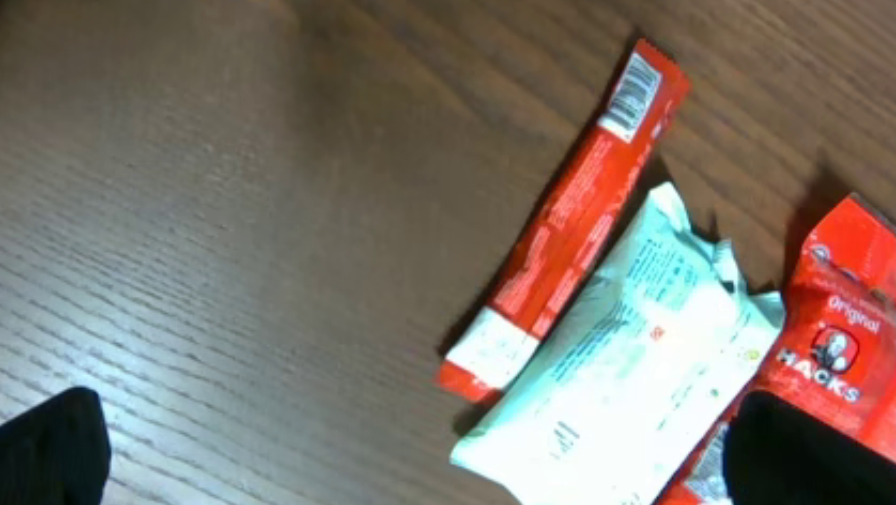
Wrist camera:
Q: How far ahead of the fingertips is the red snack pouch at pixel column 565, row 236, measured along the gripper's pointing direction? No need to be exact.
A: 16 centimetres forward.
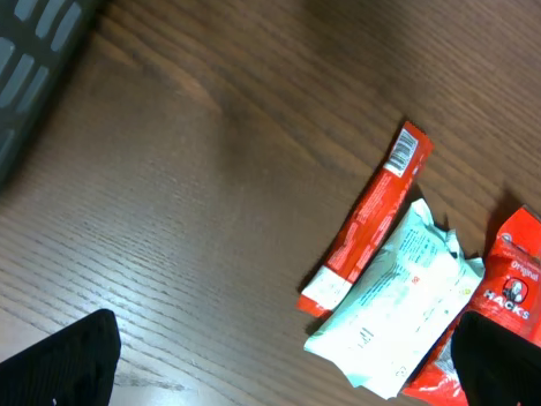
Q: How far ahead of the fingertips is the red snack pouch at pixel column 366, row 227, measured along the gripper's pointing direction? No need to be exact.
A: 16 centimetres forward.
